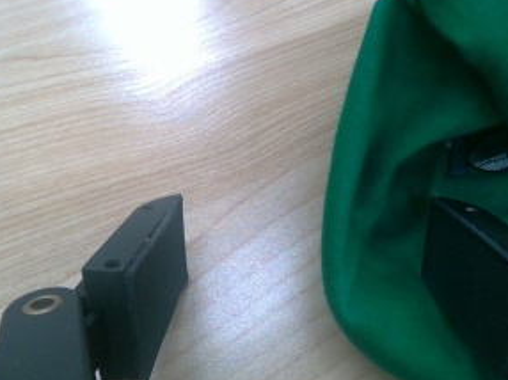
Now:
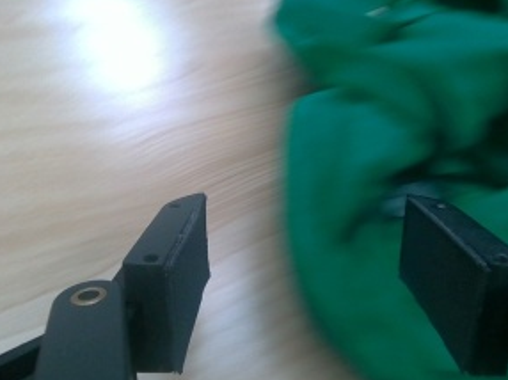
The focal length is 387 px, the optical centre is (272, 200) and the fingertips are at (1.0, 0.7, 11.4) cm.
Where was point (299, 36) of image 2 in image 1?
out of view
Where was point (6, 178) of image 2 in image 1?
[24, 148]
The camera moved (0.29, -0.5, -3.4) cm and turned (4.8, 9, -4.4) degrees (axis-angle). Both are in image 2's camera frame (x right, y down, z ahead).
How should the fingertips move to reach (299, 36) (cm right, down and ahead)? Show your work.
Same point in image 1: out of view, so can't triangulate
Depth ≈ 20.0 cm
Right of the camera = (x - centre x) · depth / focal length = (299 - 272) · 20.0 / 387 = 1.4 cm
Down from the camera = (y - centre y) · depth / focal length = (36 - 200) · 20.0 / 387 = -8.5 cm
From the fingertips = (right, down, depth) - fingertips = (1.4, -8.5, 20.0) - (1.0, 0.7, 11.4) = (0.4, -9.2, 8.6) cm
Would closing now pinch that exact spot? no
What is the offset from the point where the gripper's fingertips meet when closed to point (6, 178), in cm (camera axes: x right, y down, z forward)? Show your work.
Same point in image 1: (24, 148)
Lens distortion: small
Corrected for the turn = (24, 148) rotated by (-4.8, -9, 4.4) degrees = (-64, 153)
Shift in x = -64 - 6 = -70 px
Pixels from centre = -64 - 272 = -336 px
Depth = (focal length · move right - pixels from centre · move ahead) / shift = (387 · 0.29 - (-336) · (-3.4)) / (-70) = (112.23 - 1142.4) / (-70) = -1030.17 / (-70) = 14.7 cm
Right of the camera = (x - centre x) · depth / focal length = (6 - 272) · 14.7 / 387 = -10.1 cm
Down from the camera = (y - centre y) · depth / focal length = (178 - 200) · 14.7 / 387 = -0.8 cm
From the fingertips = (right, down, depth) - fingertips = (-10.1, -0.8, 14.7) - (1.0, 0.7, 11.4) = (-11.1, -1.5, 3.3) cm
Would closing now pinch that exact spot? no
